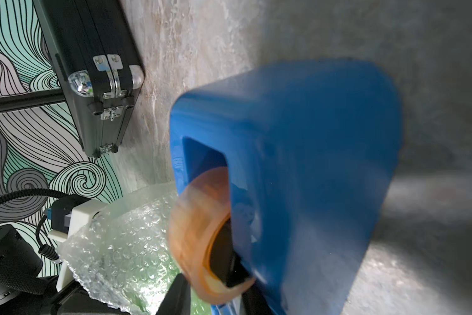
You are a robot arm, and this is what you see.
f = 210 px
Left/right offset of the black case at (x=76, y=4) with respect to the end effector? A rough figure will do.
It comes to 114 millimeters left.
Left/right offset of the bubble wrap at (x=116, y=256) with respect to the end effector? A rough figure will do.
It comes to 78 millimeters left.
if the hand moves 40 millimeters straight ahead, does it still fall short of the bubble wrap at (x=116, y=256)
(Y/N)
Y.
The black case at (x=76, y=4) relative to the end effector axis, up/down, as seen from the wrist camera? A rough figure will do.
121 millimeters up relative to the gripper axis.
